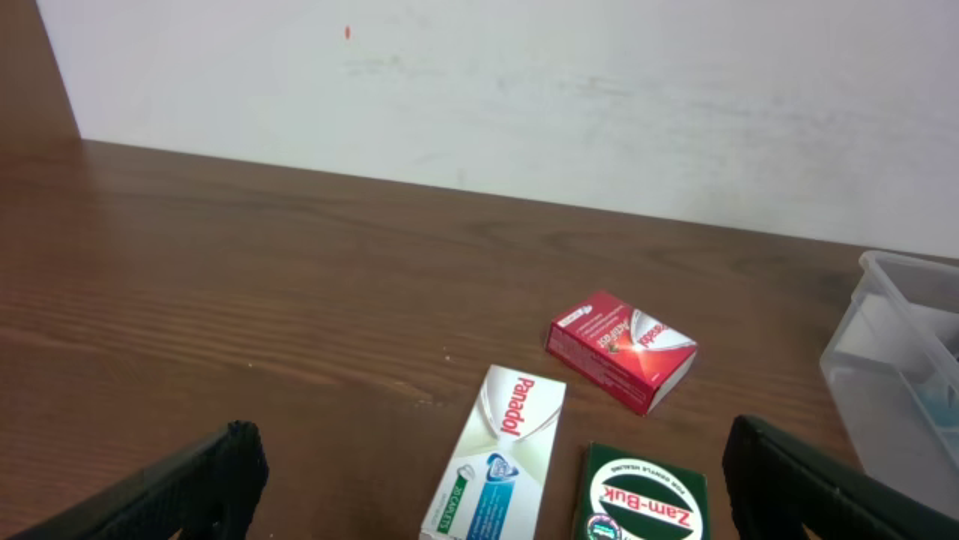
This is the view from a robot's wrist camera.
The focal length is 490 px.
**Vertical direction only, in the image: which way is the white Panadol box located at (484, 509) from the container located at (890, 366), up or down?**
down

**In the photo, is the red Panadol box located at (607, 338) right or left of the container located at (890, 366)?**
left

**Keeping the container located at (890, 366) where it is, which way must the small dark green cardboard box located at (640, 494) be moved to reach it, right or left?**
right

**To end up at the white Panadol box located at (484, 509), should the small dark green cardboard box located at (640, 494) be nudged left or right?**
left

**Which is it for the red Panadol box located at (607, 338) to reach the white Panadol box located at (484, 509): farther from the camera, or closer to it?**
closer

